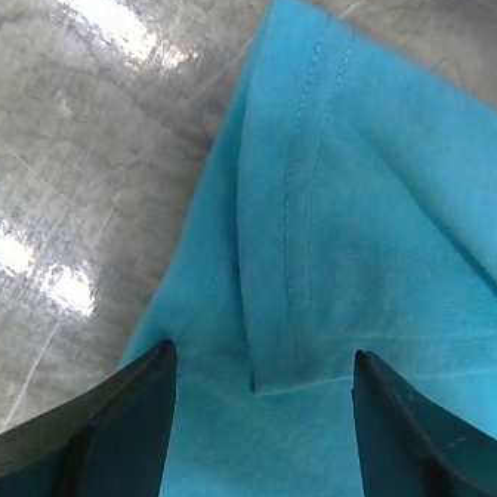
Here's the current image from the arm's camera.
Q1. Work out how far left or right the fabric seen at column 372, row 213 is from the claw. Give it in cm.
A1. Just about 2.7 cm right.

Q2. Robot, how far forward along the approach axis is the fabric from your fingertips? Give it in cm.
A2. About 2.9 cm, forward only.

